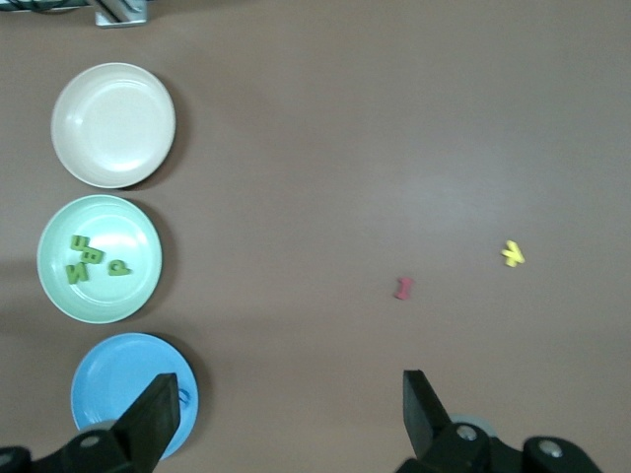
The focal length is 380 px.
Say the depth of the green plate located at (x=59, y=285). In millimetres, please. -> 596 millimetres
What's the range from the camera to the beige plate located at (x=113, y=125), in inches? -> 24.1 inches
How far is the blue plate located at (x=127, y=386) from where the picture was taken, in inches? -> 23.5 inches
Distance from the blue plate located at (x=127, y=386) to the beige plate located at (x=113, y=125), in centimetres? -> 41.8 centimetres
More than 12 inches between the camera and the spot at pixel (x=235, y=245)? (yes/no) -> yes
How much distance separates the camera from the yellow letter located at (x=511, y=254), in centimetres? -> 56.3 centimetres
